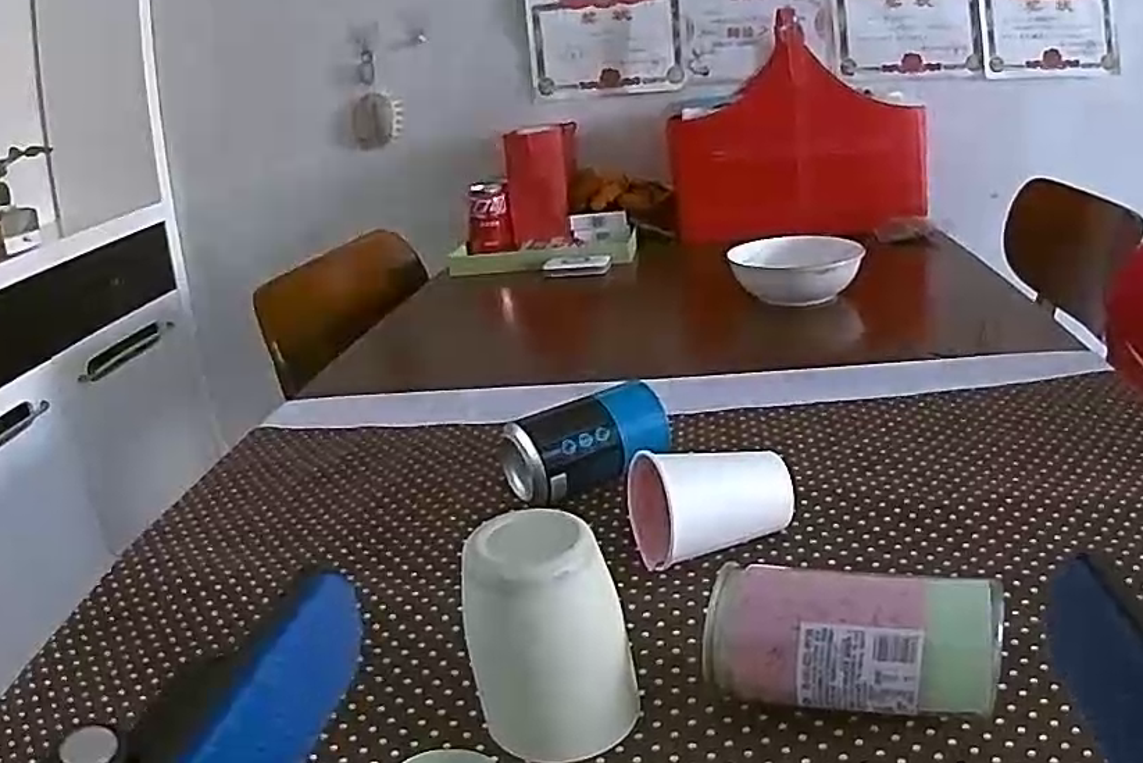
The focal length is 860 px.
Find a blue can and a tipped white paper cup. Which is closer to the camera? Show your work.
Blue can: at (589, 439), depth ≈ 60.3 cm
Tipped white paper cup: at (714, 505), depth ≈ 50.8 cm
Depths: 50.8 < 60.3
Answer: tipped white paper cup
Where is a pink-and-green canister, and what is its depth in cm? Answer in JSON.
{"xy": [857, 641], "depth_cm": 35.9}
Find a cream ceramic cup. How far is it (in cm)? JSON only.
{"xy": [547, 637], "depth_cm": 34.9}
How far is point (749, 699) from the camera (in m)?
0.382
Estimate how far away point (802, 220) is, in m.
1.390
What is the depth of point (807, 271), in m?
1.004
